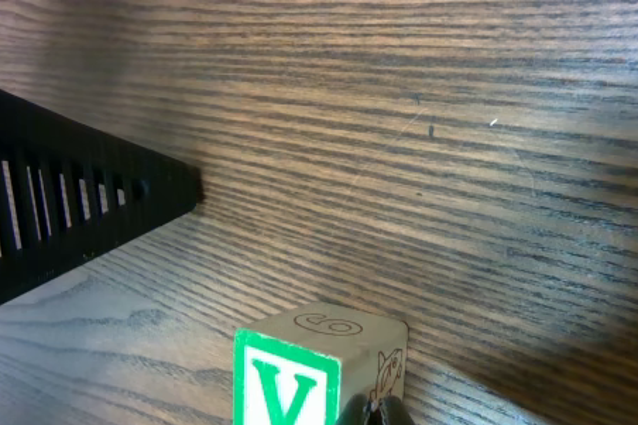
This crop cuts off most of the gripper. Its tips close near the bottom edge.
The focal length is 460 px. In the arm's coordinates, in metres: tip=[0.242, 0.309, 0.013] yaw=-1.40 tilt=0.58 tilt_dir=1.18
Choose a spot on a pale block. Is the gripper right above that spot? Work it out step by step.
Pale block: pixel (318, 353)
Going straight down, the gripper lands at: (419, 379)
Offset right in the image ≈ -0.011 m
Offset up in the image ≈ 0.014 m
Image right, in the arm's axes = (cos(yaw), sin(yaw)) = (cos(-1.40), sin(-1.40)) = (0.170, -0.985)
Image up, in the arm's axes = (-sin(yaw), cos(yaw)) = (0.985, 0.170)
Move = offset right × image right + offset up × image up = -0.011 × (0.170, -0.985) + 0.014 × (0.985, 0.170) = (0.012, 0.013) m
Goal = tip + move = (0.242, 0.309) + (0.012, 0.013) = (0.254, 0.322) m
Length of the move = √(0.012² + 0.013²) = 0.018 m
Lined up (within 0.02 m)? 0.018 < 0.02, so yes
